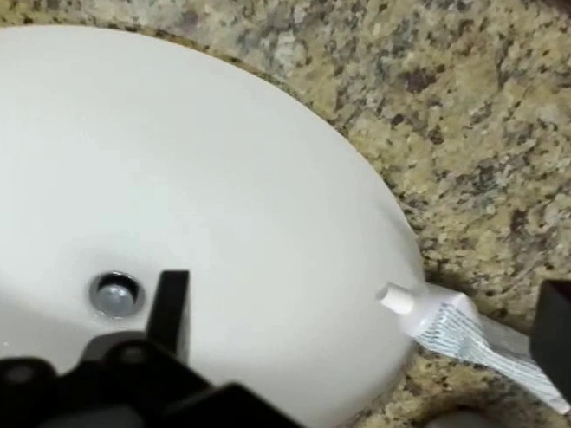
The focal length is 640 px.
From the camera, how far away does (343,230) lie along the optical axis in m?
0.42

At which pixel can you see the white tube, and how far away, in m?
[476, 340], 0.410 m

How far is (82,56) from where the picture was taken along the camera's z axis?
356 millimetres

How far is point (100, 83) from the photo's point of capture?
36.5cm

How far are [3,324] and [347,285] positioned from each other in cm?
25.8

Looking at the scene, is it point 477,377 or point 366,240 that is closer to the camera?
point 366,240

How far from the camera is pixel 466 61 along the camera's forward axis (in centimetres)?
36.0

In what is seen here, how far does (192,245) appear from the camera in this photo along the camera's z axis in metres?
0.43

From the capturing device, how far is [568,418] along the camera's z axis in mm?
492

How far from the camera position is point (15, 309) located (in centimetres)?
46.0

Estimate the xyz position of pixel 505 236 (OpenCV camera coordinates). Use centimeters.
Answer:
(14.0, 1.5, 41.4)

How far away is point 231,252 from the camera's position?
1.427 feet

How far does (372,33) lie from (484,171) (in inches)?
4.36

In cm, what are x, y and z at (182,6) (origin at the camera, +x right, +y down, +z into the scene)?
(-5.6, -11.3, 34.4)

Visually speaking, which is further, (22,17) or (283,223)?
(283,223)

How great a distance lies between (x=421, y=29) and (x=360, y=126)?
6.3 cm

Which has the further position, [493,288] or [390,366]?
[390,366]

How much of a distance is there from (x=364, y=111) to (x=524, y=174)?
10.7 cm
